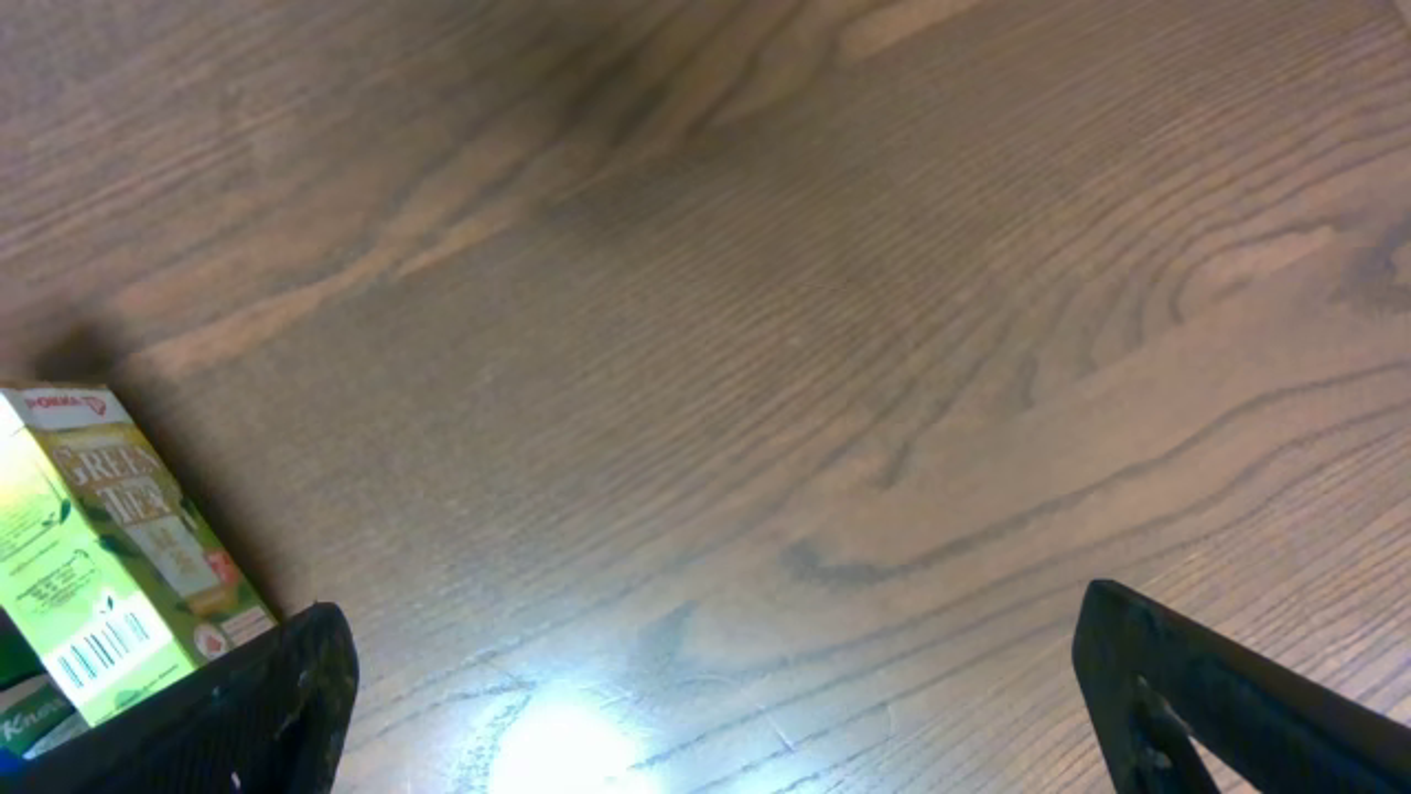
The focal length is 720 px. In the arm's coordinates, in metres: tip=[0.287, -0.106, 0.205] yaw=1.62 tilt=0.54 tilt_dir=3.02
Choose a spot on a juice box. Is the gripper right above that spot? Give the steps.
Juice box: pixel (128, 598)
Going straight down, the gripper lands at: (651, 525)
Offset right in the image ≈ -0.174 m
Offset up in the image ≈ -0.019 m
Image right, in the arm's axes = (cos(yaw), sin(yaw)) = (cos(1.62), sin(1.62)) = (-0.049, 0.999)
Image up, in the arm's axes = (-sin(yaw), cos(yaw)) = (-0.999, -0.049)
Move = offset right × image right + offset up × image up = -0.174 × (-0.049, 0.999) + (-0.019) × (-0.999, -0.049) = (0.028, -0.173) m
Target = tip + move = (0.287, -0.106) + (0.028, -0.173) = (0.315, -0.279) m
Length of the move = √(0.028² + (-0.173)²) = 0.175 m
Lined up (within 0.02 m)? 0.175 ≥ 0.02, so no
